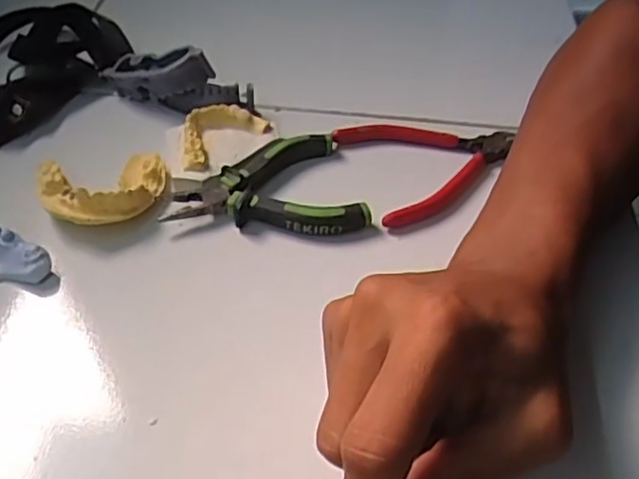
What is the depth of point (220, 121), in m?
0.399
